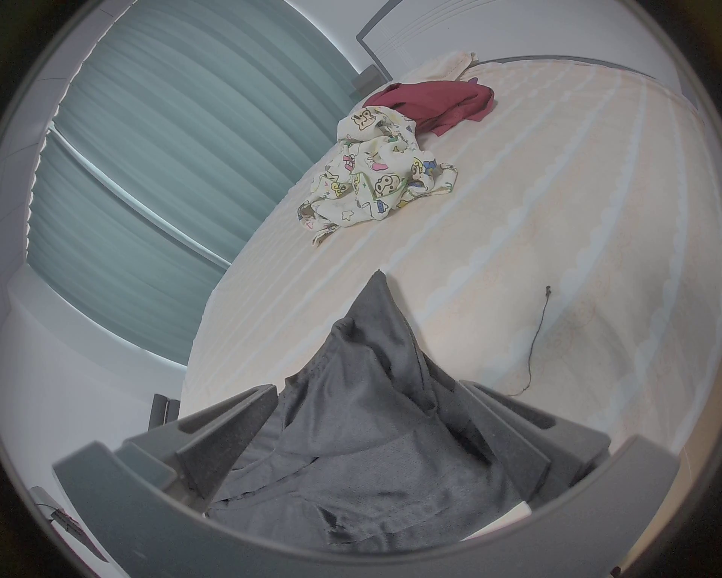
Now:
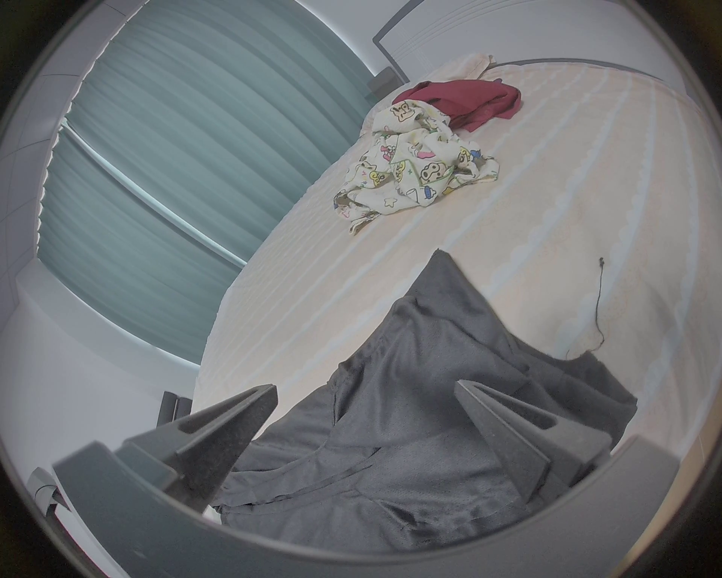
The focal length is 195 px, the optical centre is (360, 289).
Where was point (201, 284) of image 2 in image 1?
[188, 286]
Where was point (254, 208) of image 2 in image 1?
[237, 209]
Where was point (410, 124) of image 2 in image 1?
[370, 132]
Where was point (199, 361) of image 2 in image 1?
[186, 363]
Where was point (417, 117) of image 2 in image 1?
[379, 125]
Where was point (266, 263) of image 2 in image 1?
[246, 268]
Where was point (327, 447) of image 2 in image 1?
[277, 452]
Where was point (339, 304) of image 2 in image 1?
[297, 318]
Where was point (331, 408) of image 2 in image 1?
[281, 418]
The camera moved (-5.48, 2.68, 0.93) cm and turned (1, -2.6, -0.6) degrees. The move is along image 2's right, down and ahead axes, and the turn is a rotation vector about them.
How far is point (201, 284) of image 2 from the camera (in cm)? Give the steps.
Match in image 1: (188, 286)
Lens distortion: too large to triangulate
Depth ≈ 145.2 cm
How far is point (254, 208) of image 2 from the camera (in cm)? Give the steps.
Match in image 1: (237, 209)
Lens distortion: too large to triangulate
Depth ≈ 129.2 cm
